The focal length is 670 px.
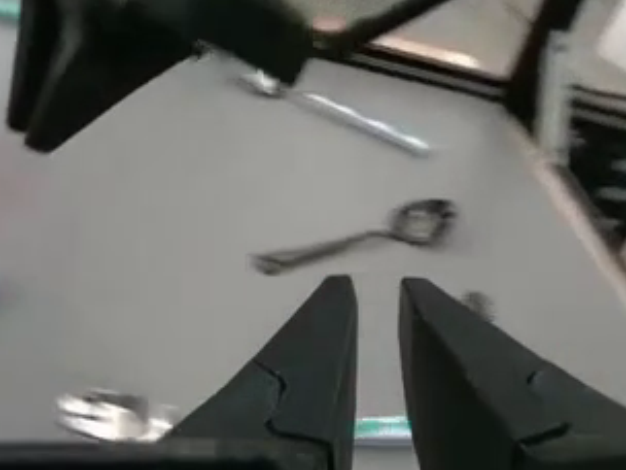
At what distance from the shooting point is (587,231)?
57.5cm

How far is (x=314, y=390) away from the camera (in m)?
0.068

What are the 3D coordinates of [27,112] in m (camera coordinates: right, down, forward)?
(-0.119, -0.051, 0.276)

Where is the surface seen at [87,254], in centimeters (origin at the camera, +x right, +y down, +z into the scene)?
(-12.8, 1.1, 38.2)

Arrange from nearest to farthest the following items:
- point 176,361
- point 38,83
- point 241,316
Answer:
point 38,83 → point 176,361 → point 241,316

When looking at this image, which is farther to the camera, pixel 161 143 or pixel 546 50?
pixel 546 50

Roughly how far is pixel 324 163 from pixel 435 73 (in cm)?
29.3

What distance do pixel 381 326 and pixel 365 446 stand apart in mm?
90

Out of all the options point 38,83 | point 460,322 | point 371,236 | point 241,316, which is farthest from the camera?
point 371,236

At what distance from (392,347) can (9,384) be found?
0.202 metres

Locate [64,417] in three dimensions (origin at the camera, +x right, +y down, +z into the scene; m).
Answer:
(-0.108, 0.079, 0.295)

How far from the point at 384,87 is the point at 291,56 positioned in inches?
19.71

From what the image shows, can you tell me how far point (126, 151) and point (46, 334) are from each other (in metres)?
0.185

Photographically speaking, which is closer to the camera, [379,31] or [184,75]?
[184,75]

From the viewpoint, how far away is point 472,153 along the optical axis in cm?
64.1

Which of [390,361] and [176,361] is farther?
[390,361]

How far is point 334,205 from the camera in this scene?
0.497 meters

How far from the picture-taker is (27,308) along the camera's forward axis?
339mm

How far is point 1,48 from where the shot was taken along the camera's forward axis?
55.0cm

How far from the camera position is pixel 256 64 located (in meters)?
0.213

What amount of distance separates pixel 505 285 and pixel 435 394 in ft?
1.352

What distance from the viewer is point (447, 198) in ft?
1.820

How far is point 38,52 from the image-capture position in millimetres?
269
